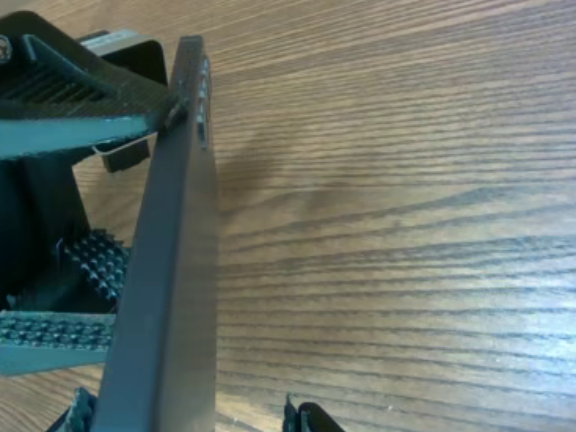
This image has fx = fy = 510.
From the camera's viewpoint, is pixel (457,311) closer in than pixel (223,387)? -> Yes.
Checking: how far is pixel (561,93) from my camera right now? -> Roughly 10 inches.
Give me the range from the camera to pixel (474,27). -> Roughly 11 inches.
